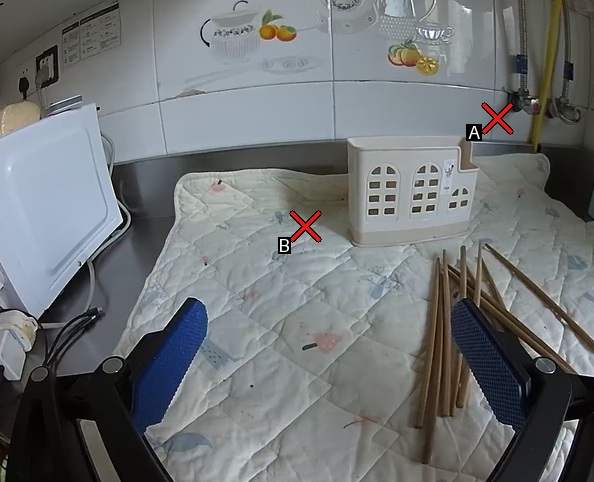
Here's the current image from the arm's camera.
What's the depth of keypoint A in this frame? About 482 mm.
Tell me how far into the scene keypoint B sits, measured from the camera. About 480 mm.
